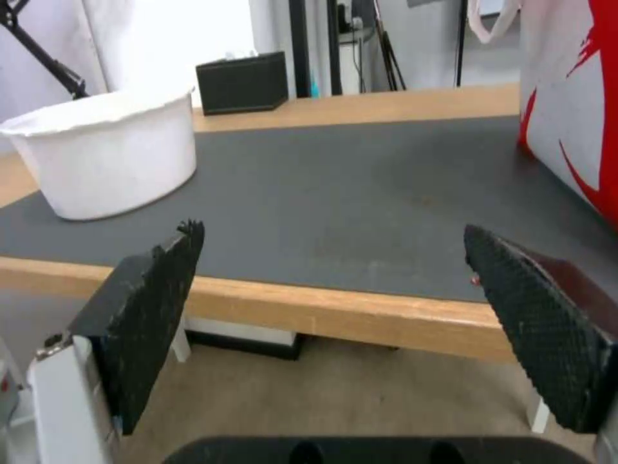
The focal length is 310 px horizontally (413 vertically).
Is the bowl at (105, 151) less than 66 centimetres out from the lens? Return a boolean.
true
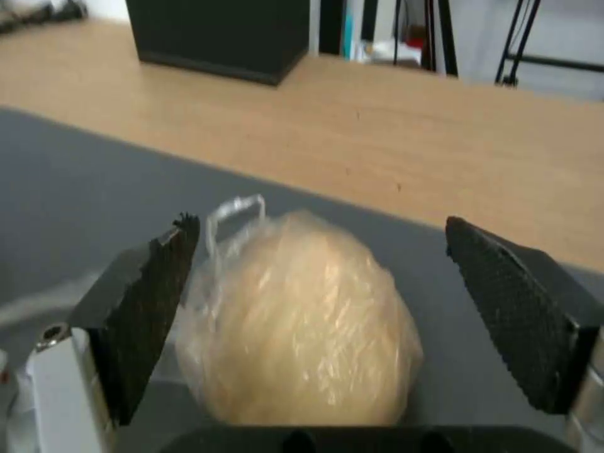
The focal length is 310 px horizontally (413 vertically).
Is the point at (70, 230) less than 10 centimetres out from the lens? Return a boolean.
false
